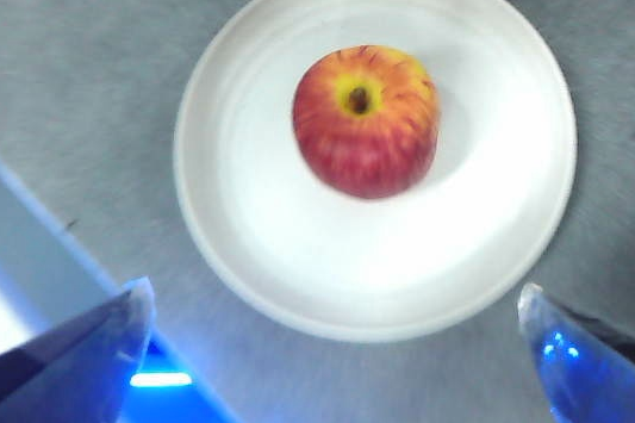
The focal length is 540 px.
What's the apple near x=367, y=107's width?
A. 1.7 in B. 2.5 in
B. 2.5 in

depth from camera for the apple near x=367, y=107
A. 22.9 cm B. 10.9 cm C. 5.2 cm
A. 22.9 cm

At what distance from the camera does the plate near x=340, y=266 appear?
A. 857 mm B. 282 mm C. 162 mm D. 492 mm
B. 282 mm

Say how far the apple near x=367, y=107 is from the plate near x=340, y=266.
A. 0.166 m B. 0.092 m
B. 0.092 m

